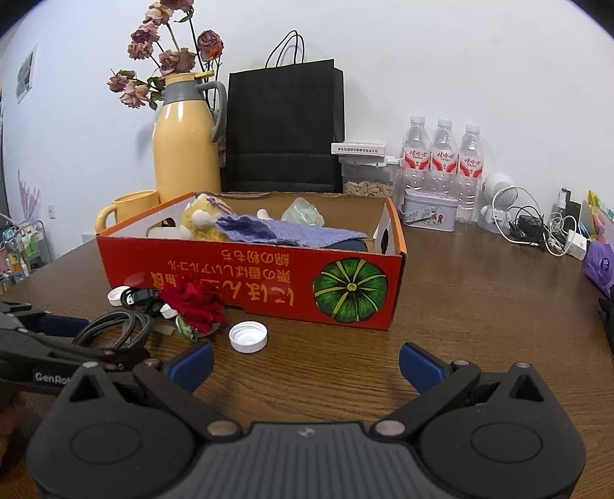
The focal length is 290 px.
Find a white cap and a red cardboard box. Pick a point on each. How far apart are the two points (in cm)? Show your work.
White cap: at (248, 336), depth ≈ 21.6 cm
Red cardboard box: at (329, 286), depth ≈ 22.5 cm
Offset across the image ≈ 7.4 cm
Depth offset = 22.5 - 21.6 = 0.9 cm
Total distance = √(offset across the image² + depth offset²) = √(7.4² + 0.9²) = 7.5 cm
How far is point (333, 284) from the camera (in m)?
0.223
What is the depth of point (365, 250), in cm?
28.8
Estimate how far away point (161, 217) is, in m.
0.375
